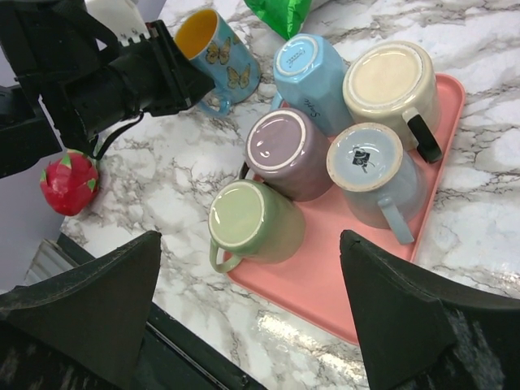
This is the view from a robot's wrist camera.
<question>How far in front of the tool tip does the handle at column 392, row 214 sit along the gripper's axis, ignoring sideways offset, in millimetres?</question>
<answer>Looks like 91 mm.</answer>
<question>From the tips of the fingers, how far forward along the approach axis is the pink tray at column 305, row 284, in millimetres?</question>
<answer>That'd be 79 mm.</answer>
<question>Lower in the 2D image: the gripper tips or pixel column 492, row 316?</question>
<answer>In the 2D image, pixel column 492, row 316 appears lower than the gripper tips.</answer>
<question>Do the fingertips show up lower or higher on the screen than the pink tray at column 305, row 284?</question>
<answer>The fingertips are higher in the photo.</answer>
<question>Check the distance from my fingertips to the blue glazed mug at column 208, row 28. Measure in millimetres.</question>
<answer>Close to 401 mm.</answer>
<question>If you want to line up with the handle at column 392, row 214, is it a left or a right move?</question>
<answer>I'm going with right.</answer>
